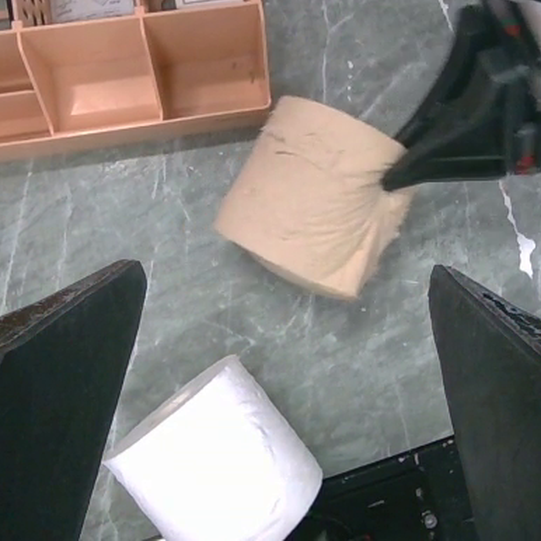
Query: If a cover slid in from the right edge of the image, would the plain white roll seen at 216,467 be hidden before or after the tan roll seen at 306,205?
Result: After
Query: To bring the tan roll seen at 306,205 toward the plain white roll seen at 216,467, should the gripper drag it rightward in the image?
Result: No
